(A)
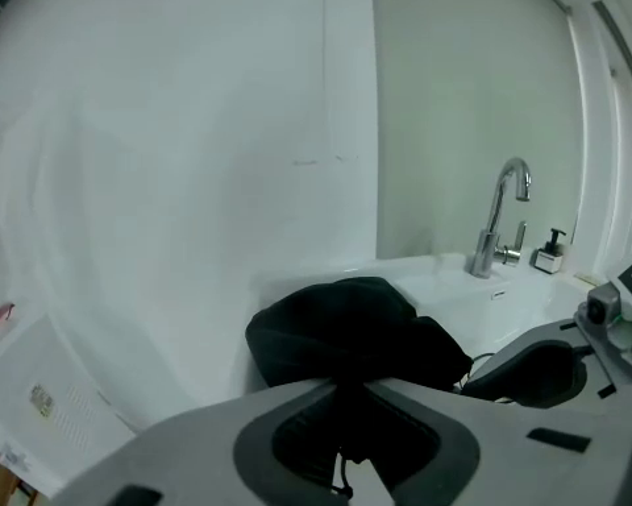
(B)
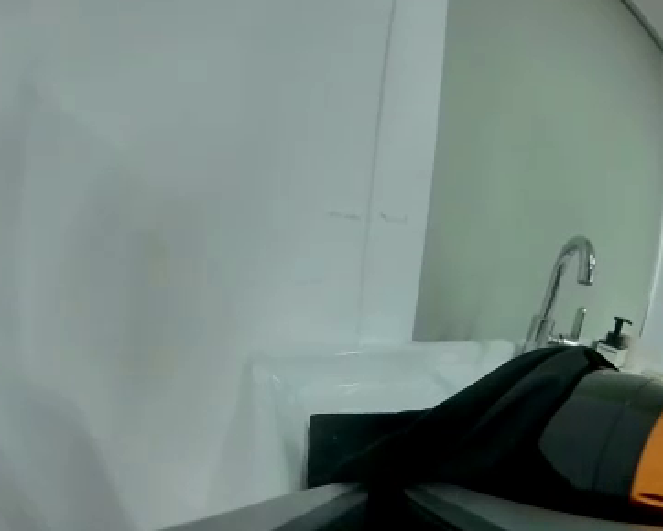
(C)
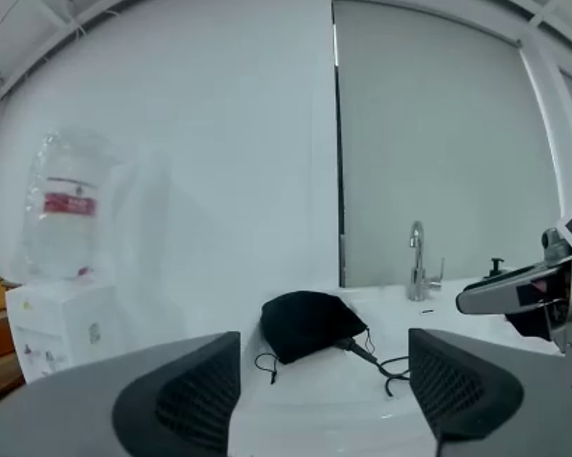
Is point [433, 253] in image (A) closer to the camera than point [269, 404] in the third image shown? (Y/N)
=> N
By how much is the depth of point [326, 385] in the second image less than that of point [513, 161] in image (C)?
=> 14.1 inches
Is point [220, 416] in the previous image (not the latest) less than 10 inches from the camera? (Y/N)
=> N
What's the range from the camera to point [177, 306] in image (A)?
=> Roughly 15.0 inches
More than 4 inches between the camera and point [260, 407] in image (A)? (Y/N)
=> N
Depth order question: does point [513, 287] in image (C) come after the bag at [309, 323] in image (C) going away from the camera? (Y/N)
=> N
